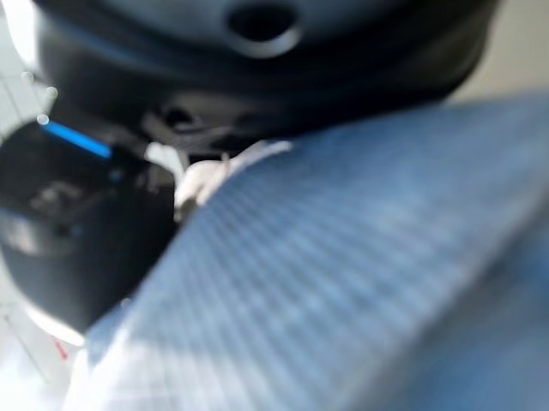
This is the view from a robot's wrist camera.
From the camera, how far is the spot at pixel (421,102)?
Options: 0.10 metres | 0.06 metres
0.06 metres
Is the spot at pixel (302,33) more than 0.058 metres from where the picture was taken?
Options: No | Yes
No
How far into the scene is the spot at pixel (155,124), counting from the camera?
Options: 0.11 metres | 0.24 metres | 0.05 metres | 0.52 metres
0.05 metres
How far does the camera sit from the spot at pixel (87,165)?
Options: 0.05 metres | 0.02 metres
0.05 metres
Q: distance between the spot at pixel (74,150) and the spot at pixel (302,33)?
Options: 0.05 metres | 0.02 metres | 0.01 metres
0.05 metres
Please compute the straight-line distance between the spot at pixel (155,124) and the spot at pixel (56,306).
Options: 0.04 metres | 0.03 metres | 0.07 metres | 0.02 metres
0.04 metres
